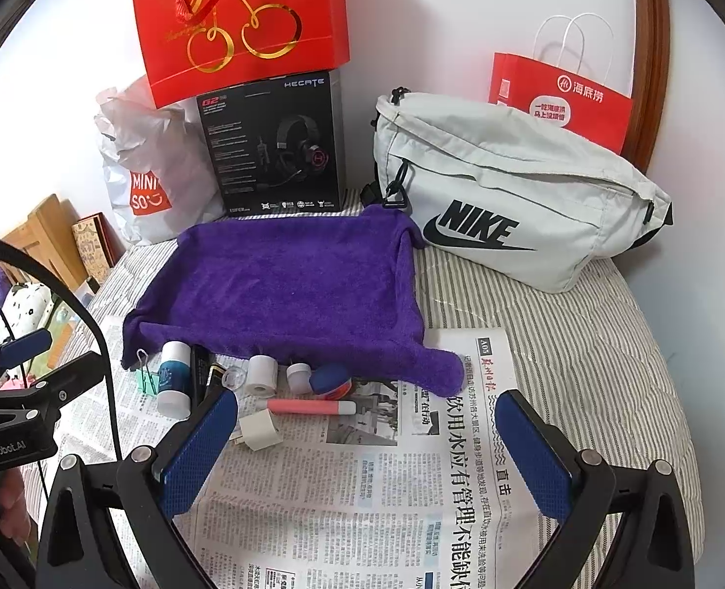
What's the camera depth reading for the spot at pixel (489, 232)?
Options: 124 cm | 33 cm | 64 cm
33 cm

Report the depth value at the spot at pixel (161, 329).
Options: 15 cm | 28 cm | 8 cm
28 cm

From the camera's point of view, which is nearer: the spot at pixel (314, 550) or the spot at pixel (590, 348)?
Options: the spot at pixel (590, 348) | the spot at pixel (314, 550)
the spot at pixel (314, 550)

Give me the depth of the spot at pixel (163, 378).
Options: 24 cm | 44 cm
24 cm

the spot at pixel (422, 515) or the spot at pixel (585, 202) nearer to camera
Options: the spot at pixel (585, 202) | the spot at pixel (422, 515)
the spot at pixel (422, 515)

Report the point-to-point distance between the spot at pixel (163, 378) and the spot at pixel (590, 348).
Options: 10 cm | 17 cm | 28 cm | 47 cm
47 cm

